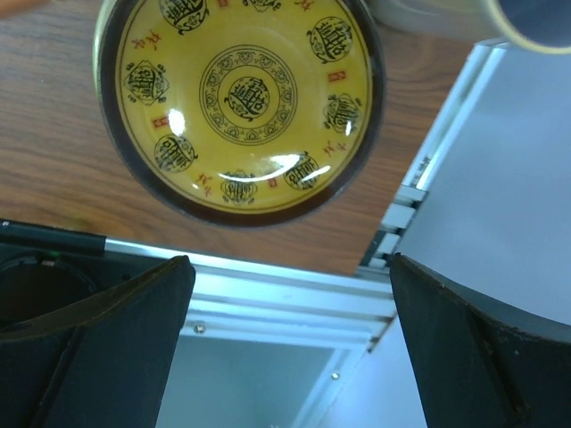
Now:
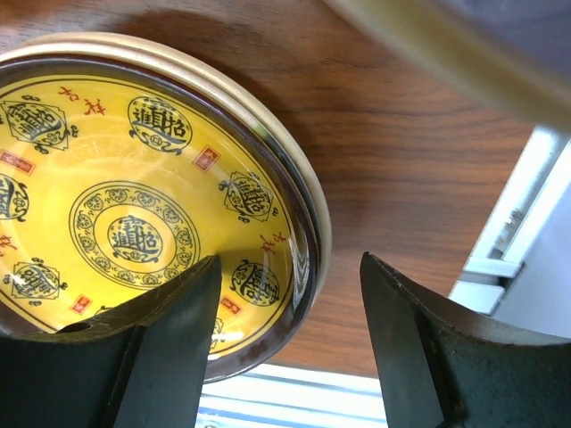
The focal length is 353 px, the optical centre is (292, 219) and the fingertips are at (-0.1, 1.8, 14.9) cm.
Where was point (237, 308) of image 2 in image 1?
[275, 184]
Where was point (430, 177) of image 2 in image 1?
[391, 121]
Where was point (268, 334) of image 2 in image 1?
[290, 209]
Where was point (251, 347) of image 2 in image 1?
[271, 215]
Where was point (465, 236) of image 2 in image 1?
[403, 163]
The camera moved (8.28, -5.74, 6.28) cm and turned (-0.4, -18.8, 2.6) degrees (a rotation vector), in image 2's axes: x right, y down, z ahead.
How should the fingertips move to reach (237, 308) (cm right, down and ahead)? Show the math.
Same point in image 1: (275, 184)
Lens distortion: small
With the camera's turn undone = (275, 184) rotated by (0.4, 18.8, -2.6) degrees = (392, 178)
Shift in x = 392 - 237 = 155 px
Pixels from centre = 392 - 292 = 100 px
Depth = (focal length * move right - pixels from centre * move ahead) / shift = (353 * 8.28 - 100 * 6.28) / 155 = (2922.84 - 628) / 155 = 2294.84 / 155 = 14.8 cm
Right of the camera = (x - centre x) * depth / focal length = (237 - 292) * 14.8 / 353 = -2.3 cm
Down from the camera = (y - centre y) * depth / focal length = (308 - 219) * 14.8 / 353 = 3.7 cm
From the fingertips = (right, down, depth) - fingertips = (-2.3, 3.7, 14.8) - (-0.1, 1.8, 14.9) = (-2.2, 1.9, -0.1) cm
If I closed now, would that point be between the fingertips? maybe
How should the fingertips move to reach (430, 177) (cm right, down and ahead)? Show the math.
Same point in image 1: (391, 121)
Lens distortion: small
With the camera's turn undone = (391, 121) rotated by (0.4, 18.8, -2.6) degrees = (529, 94)
Shift in x = 529 - 430 = 99 px
Pixels from centre = 529 - 292 = 237 px
Depth = (focal length * move right - pixels from centre * move ahead) / shift = (353 * 8.28 - 237 * 6.28) / 99 = (2922.84 - 1488.36) / 99 = 1434.48 / 99 = 14.5 cm
Right of the camera = (x - centre x) * depth / focal length = (430 - 292) * 14.5 / 353 = 5.7 cm
Down from the camera = (y - centre y) * depth / focal length = (177 - 219) * 14.5 / 353 = -1.7 cm
From the fingertips = (right, down, depth) - fingertips = (5.7, -1.7, 14.5) - (-0.1, 1.8, 14.9) = (5.8, -3.5, -0.4) cm
If I closed now, would that point be between the fingertips? no
